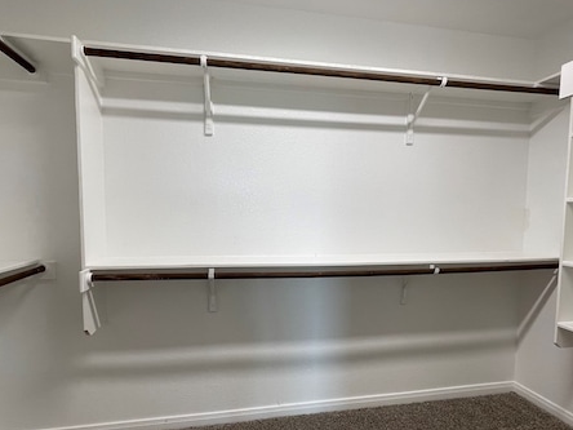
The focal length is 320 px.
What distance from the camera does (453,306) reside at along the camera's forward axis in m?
2.09

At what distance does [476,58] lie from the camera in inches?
81.8

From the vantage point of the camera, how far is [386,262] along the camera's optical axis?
63.7 inches

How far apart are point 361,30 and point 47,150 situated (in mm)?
1816

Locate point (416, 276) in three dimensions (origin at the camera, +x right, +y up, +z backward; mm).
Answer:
(824, -402, -2027)

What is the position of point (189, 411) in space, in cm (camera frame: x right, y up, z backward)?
(-56, -114, -177)

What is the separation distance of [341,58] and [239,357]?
1822 mm

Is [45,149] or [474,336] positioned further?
[474,336]

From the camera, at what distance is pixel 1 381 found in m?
1.58

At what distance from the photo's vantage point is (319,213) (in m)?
1.88

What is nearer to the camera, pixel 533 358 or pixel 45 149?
pixel 45 149

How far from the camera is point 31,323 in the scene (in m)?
1.61

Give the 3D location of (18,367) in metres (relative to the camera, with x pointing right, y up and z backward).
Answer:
(-1.39, -0.80, -1.60)

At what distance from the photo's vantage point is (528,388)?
82.3 inches

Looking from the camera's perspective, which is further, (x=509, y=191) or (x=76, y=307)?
(x=509, y=191)

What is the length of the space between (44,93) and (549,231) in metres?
2.92

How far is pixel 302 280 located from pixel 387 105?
1150 millimetres

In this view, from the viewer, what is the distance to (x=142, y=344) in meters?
1.73

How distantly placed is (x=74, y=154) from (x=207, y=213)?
2.34 feet

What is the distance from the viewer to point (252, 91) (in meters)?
1.79

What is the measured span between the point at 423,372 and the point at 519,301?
0.83 meters
